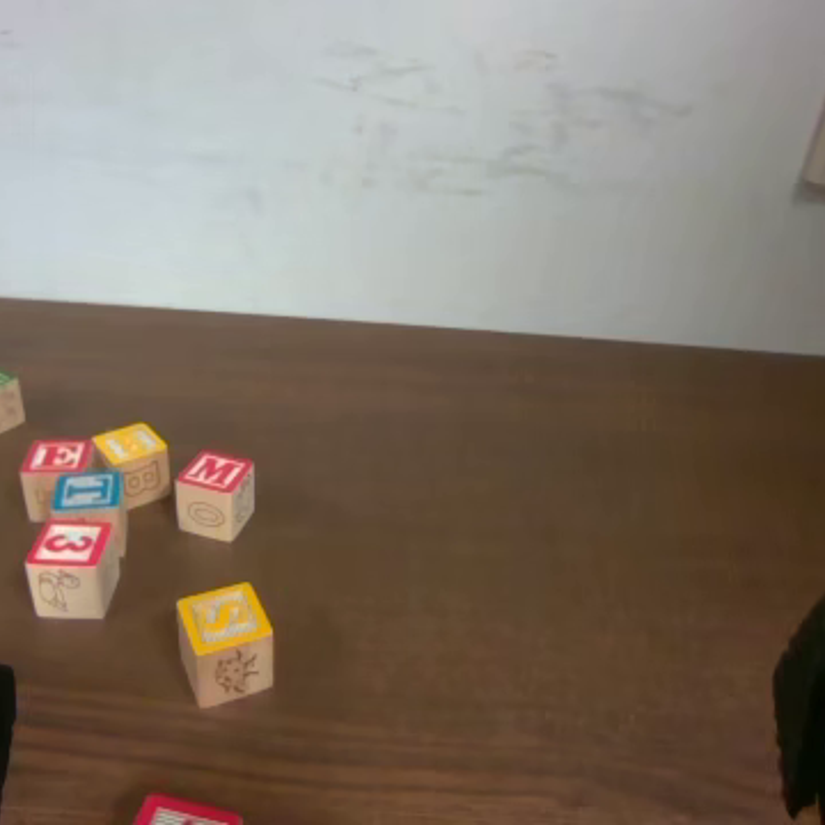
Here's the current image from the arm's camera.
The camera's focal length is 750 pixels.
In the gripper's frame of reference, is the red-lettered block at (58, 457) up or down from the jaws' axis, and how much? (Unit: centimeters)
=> Down: 10.7cm
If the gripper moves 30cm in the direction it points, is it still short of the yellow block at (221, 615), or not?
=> No
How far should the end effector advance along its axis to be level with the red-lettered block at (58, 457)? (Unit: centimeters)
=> 26.1cm
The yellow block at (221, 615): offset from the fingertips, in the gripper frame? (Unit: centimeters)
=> Left: 5.4cm, down: 12.2cm, forward: 15.9cm
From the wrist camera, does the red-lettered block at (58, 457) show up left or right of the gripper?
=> Left
